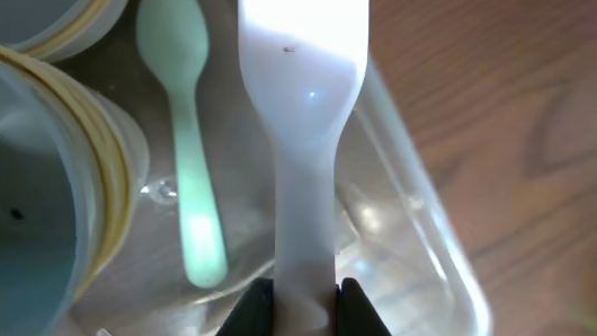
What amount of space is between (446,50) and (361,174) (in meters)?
0.089

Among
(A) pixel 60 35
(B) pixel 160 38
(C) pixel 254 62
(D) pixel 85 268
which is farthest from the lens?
(B) pixel 160 38

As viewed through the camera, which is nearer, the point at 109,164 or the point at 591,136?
the point at 109,164

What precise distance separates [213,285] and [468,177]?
0.166 meters

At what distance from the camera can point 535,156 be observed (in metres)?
0.233

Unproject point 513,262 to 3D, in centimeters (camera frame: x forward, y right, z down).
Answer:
(23.9, 14.1, 6.2)

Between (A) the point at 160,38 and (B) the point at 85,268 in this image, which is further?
(A) the point at 160,38

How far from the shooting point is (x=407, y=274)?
226 mm

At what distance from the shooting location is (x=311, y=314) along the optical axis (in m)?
0.089

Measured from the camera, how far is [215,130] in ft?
0.645

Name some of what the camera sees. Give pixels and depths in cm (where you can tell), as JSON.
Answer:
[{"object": "mint green spoon", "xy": [188, 169], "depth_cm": 19.5}, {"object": "white plastic fork", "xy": [304, 135]}, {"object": "container", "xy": [443, 271], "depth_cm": 23.0}]

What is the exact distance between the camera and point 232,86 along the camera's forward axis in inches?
7.70

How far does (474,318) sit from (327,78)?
211 millimetres

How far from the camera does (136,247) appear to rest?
0.196 meters

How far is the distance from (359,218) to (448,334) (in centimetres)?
10.1

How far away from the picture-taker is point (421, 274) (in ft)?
0.746

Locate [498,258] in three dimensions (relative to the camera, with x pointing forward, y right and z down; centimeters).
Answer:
(23.7, 13.0, 5.9)

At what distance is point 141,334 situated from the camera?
202mm
